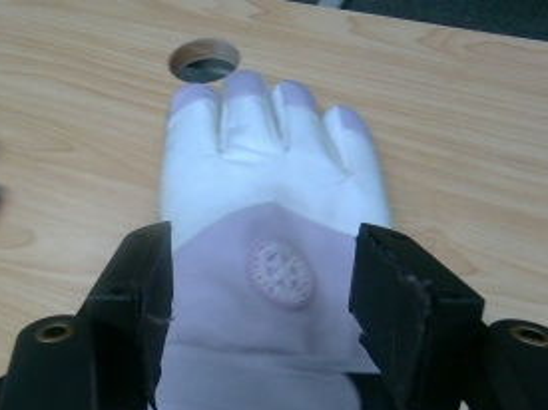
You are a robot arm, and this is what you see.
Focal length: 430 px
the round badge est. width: 3 centimetres
